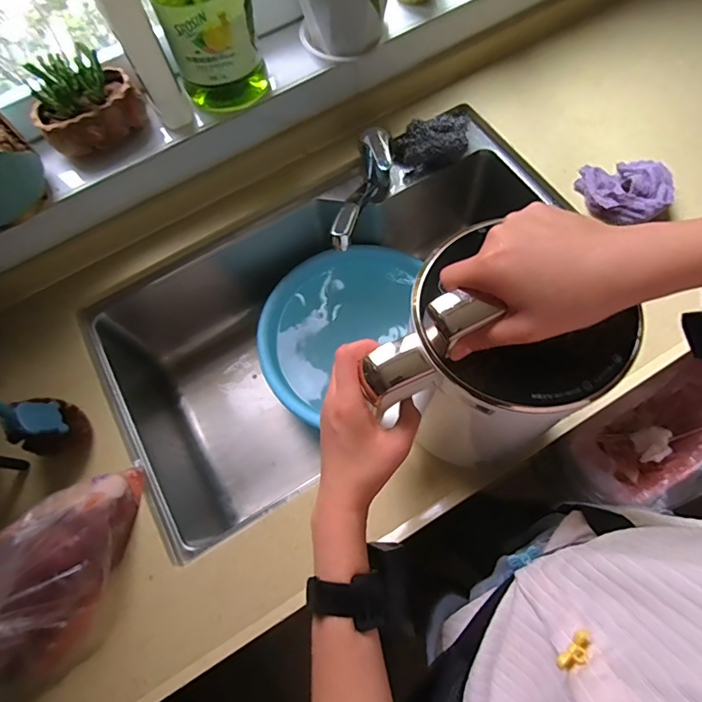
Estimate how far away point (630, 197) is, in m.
0.64
